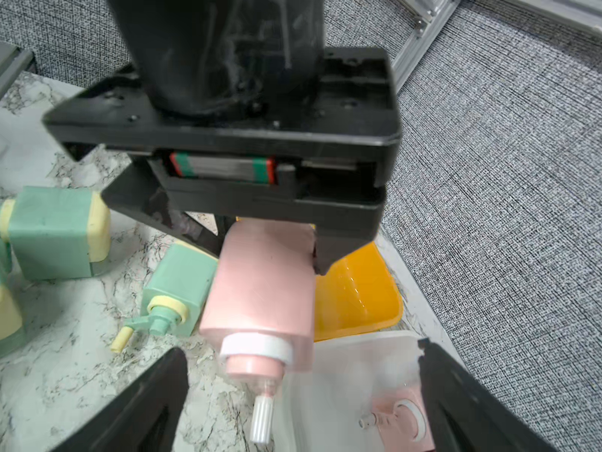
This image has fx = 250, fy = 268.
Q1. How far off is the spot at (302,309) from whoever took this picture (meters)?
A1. The camera is 0.108 m from the spot at (302,309).

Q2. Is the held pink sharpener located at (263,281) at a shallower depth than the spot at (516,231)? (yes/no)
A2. Yes

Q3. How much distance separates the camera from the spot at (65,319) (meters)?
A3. About 0.251 m.

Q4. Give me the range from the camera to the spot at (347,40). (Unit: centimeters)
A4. 61.5 cm, roughly.

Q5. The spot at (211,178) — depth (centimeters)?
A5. Roughly 7.3 cm.

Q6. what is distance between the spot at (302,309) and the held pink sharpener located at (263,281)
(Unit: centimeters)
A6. Just about 2.0 cm.

